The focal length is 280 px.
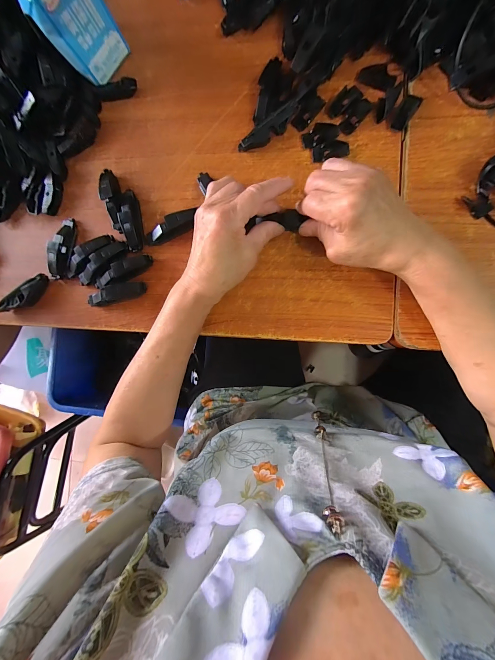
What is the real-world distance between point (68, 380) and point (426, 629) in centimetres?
78.1

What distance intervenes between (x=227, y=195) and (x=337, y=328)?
0.189m

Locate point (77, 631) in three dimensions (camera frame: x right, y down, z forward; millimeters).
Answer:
(-88, 156, 143)

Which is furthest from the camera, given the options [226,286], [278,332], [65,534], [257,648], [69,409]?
[69,409]

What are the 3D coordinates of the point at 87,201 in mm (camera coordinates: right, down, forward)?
(-216, -174, 375)

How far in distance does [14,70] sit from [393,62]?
18.04 inches

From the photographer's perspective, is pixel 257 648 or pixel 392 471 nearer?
pixel 257 648

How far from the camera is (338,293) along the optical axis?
1.056 feet

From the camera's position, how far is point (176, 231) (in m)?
0.347

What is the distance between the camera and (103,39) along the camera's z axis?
340 millimetres

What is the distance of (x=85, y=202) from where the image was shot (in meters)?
0.375

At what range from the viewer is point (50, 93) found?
1.143 ft

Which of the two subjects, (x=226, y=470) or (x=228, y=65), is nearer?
(x=226, y=470)

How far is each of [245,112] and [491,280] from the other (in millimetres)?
348

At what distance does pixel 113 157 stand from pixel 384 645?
0.510m

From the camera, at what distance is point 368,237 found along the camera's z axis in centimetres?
24.6

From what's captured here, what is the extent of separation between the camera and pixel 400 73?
0.318 m

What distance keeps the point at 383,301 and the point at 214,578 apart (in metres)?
0.292

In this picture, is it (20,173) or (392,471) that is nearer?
(392,471)

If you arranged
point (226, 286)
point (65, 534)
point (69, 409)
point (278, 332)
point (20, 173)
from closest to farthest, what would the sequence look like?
point (65, 534)
point (226, 286)
point (278, 332)
point (20, 173)
point (69, 409)

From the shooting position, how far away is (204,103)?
1.158ft

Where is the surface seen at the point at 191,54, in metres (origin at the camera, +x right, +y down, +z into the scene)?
(-0.072, -0.354, 0.357)

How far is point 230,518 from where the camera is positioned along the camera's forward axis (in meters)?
0.198
